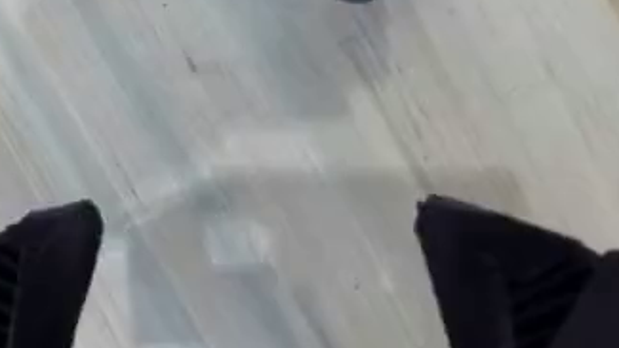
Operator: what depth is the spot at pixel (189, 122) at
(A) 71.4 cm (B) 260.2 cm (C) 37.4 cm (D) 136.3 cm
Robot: (C) 37.4 cm
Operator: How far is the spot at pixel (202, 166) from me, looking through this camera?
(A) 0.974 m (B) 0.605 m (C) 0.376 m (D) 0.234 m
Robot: (C) 0.376 m
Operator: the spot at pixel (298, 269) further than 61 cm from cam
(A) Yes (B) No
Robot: (B) No
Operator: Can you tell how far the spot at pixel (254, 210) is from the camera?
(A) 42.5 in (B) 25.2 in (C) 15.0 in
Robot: (C) 15.0 in
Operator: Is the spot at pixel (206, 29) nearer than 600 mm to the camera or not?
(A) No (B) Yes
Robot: (B) Yes
